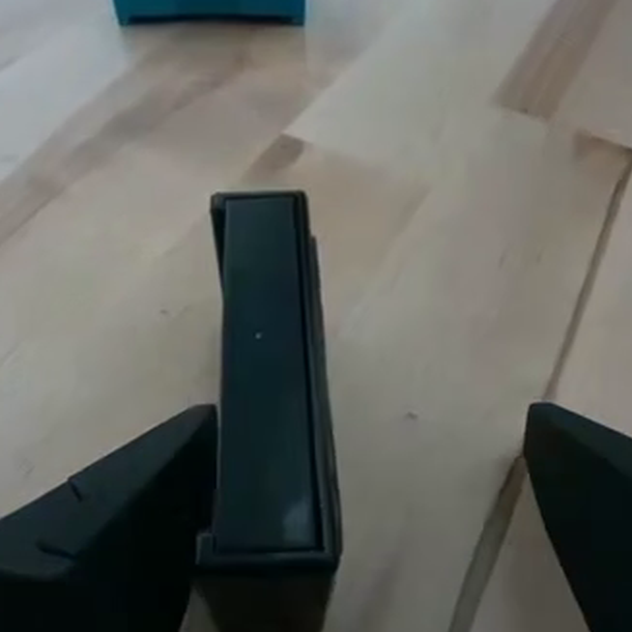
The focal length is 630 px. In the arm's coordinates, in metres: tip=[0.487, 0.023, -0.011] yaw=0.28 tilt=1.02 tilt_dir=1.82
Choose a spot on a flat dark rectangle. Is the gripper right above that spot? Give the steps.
Flat dark rectangle: pixel (271, 381)
Going straight down, the gripper lands at: (373, 440)
Gap right in the image: about -0.018 m
Gap up in the image: about -0.006 m (measured parallel to the ground, though from here the point appears above the landing spot)
Image right, in the arm's axes = (cos(yaw), sin(yaw)) = (cos(0.28), sin(0.28)) = (0.961, 0.276)
Image up, in the arm's axes = (-sin(yaw), cos(yaw)) = (-0.276, 0.961)
Move = gap right * image right + gap up * image up = -0.018 * (0.961, 0.276) + (-0.006) * (-0.276, 0.961) = (-0.016, -0.011) m
New position = tip + move = (0.487, 0.023) + (-0.016, -0.011) = (0.471, 0.012) m
Length of the move = sqrt((-0.016)^2 + (-0.011)^2) = 0.019 m
Lined up (within 0.02 m)? 0.019 < 0.02, so yes
